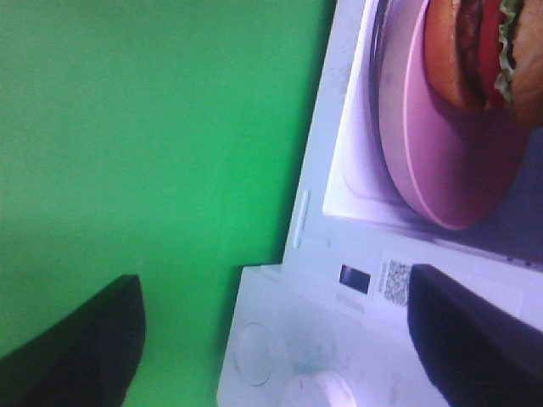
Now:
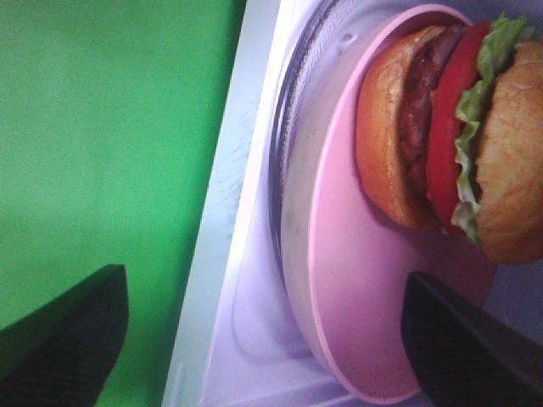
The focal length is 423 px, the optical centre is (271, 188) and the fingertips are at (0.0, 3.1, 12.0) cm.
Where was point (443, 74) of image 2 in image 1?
out of view
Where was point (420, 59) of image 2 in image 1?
out of view
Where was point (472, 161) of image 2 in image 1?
[509, 42]
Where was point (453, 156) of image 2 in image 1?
[497, 37]
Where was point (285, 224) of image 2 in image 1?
[385, 84]
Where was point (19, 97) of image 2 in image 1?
out of view
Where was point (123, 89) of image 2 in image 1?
out of view
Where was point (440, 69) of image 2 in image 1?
out of view
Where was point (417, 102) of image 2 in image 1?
[472, 5]
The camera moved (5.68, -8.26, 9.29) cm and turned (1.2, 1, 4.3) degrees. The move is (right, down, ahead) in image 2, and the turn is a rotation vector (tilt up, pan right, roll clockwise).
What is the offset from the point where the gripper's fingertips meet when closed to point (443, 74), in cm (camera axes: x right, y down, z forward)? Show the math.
Same point in image 1: out of view, so can't triangulate
Depth by eye ≈ 17.4 cm
Right of the camera = (x − centre x) × depth / focal length = (443 − 271) × 17.4 / 423 = 7.1 cm
Down from the camera = (y − centre y) × depth / focal length = (74 − 188) × 17.4 / 423 = -4.7 cm
Offset = (right, down, depth) − fingertips = (7.1, -4.7, 17.4) − (0.0, 3.1, 12.0) = (7.1, -7.8, 5.4) cm
Would closing now pinch that exact spot? no
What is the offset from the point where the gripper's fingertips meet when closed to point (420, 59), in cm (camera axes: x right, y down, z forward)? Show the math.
Same point in image 1: out of view, so can't triangulate
Depth by eye ≈ 18.0 cm
Right of the camera = (x − centre x) × depth / focal length = (420 − 271) × 18.0 / 423 = 6.3 cm
Down from the camera = (y − centre y) × depth / focal length = (59 − 188) × 18.0 / 423 = -5.5 cm
Offset = (right, down, depth) − fingertips = (6.3, -5.5, 18.0) − (0.0, 3.1, 12.0) = (6.3, -8.6, 6.0) cm
Would closing now pinch that exact spot? no
